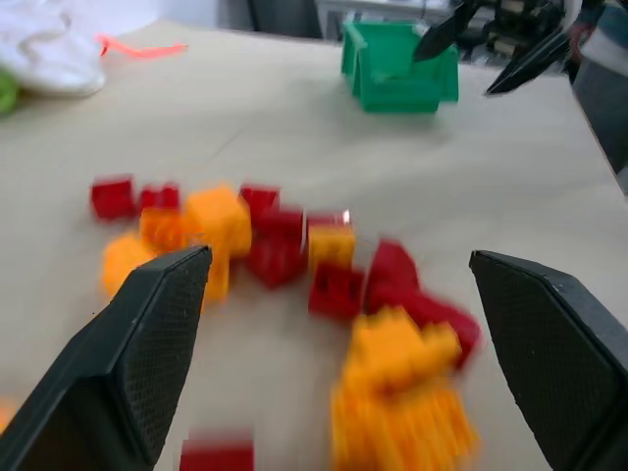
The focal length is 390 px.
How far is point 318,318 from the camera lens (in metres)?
0.231

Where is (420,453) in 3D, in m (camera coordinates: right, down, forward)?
(0.041, 0.083, 0.147)

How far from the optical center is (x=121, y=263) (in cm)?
21.8

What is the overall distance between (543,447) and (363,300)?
15.8cm

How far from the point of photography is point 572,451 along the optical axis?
6.4 centimetres

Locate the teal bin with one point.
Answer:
(397, 74)

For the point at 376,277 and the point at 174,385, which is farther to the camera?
the point at 376,277

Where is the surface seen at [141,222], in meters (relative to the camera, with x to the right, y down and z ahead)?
(-0.111, -0.010, 0.250)

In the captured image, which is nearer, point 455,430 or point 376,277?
point 455,430

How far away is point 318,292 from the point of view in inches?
9.03

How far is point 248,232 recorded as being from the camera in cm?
24.7

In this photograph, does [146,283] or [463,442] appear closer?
[146,283]

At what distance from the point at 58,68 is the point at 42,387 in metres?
0.522

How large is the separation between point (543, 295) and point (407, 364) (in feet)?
0.370

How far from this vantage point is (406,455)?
147mm

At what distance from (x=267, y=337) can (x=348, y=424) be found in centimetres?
7.2

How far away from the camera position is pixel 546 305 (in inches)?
2.78

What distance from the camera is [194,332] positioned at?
0.293 feet
